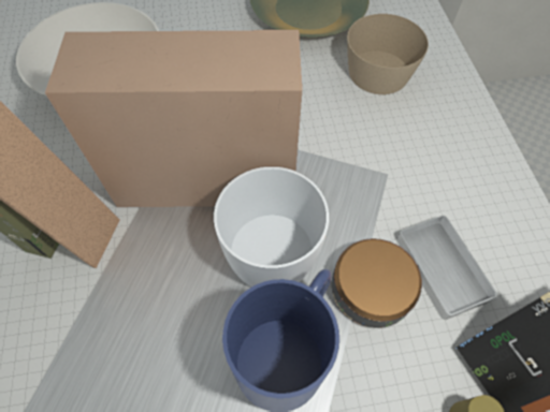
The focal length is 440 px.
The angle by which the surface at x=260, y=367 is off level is 0 deg.
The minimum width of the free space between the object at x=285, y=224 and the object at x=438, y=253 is 90 mm.
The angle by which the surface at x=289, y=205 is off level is 83 deg.
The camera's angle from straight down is 30 deg.
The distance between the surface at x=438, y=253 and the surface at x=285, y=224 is 170 mm.
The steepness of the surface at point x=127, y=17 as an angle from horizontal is 58 deg.
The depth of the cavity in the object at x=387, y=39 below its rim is 54 mm.
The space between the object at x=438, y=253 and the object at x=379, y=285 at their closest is 9 mm.
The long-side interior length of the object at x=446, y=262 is 96 mm.
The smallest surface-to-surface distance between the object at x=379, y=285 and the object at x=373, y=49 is 225 mm.
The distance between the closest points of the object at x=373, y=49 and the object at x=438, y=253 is 191 mm.
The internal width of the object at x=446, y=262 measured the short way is 55 mm.
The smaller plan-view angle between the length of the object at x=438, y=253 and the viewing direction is 21 deg.
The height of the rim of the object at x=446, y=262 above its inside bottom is 16 mm.
